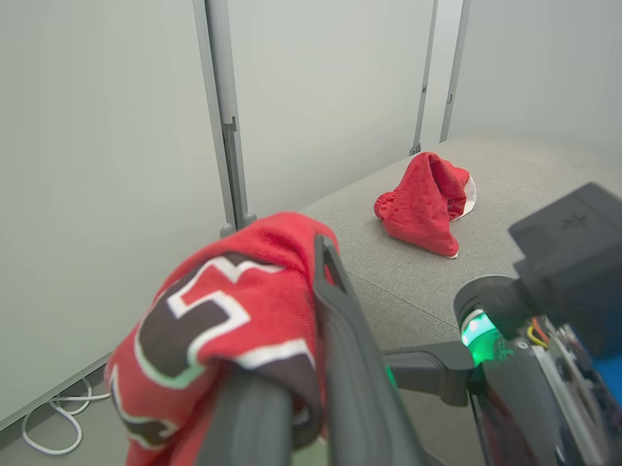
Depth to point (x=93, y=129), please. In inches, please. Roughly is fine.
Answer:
21 inches
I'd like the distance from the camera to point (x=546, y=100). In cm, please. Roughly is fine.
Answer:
109 centimetres
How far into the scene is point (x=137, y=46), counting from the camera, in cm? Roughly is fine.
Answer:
53 centimetres
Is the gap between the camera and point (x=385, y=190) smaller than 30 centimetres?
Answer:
nope
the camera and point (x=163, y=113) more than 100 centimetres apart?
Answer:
nope
